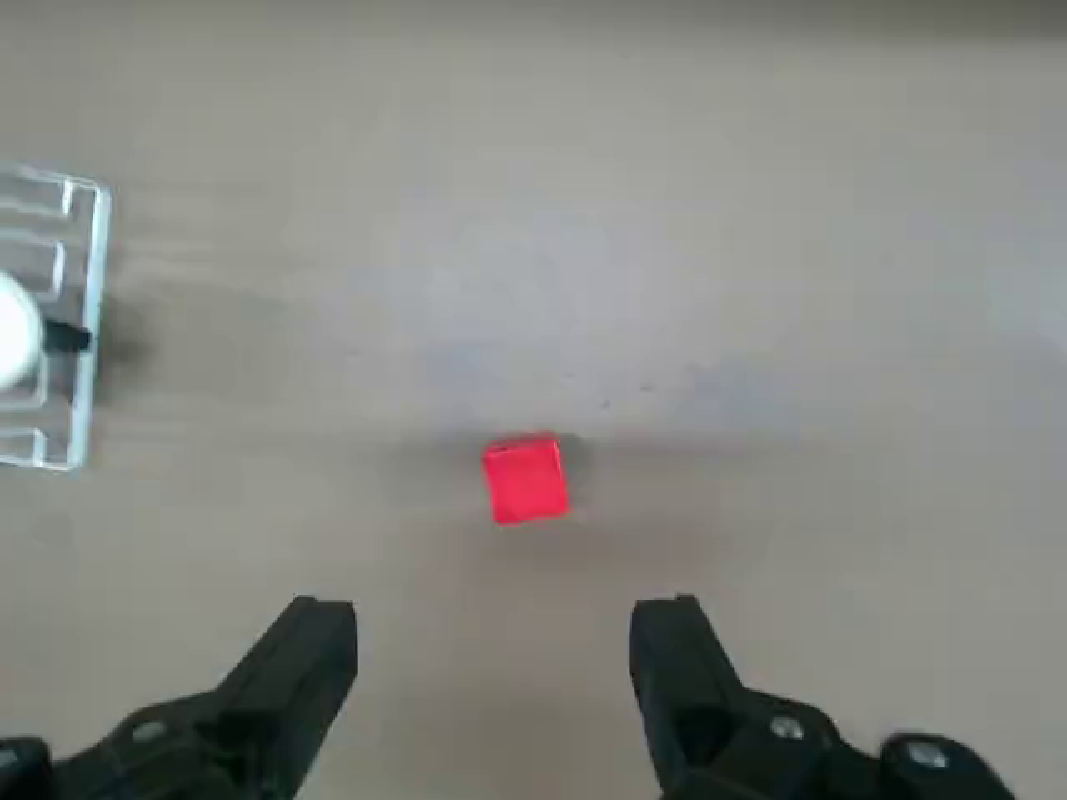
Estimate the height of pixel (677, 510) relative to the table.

0.00 m

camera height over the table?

0.51 m

